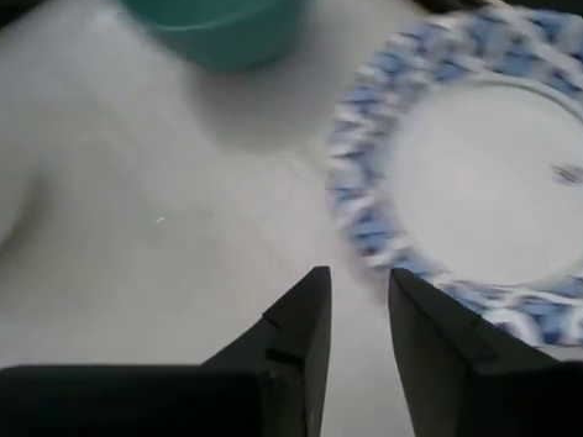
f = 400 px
What would it take, sideways and vertically, for the arm to point at the teal bowl located at 231,30, in m?
Answer:
You point straight at the teal bowl located at 231,30 after moving 0.067 meters left and 0.078 meters up.
To aim the TCP right at the blue-patterned white bowl located at 546,53, is that up or down in the image?
Answer:
Going by the hand-eye camera, the hand must shift toward the blue-patterned white bowl located at 546,53 up.
Along the approach vector, what's the offset from the TCP to the blue-patterned white bowl located at 546,53, in m?
Answer:
In the pointing direction, the distance still to close between the jaws and the blue-patterned white bowl located at 546,53 is 0.164 meters.
Please report the left/right offset of the blue-patterned white bowl located at 546,53 from the gripper. Use m.
Answer:
Seen from the wrist camera, the blue-patterned white bowl located at 546,53 is offset from the fingertips by 0.126 meters right.
Tell me whether the jaws would still fall short of the teal bowl located at 231,30 once pushed 0.1 meters along their axis. (yes/no)
Answer:
yes
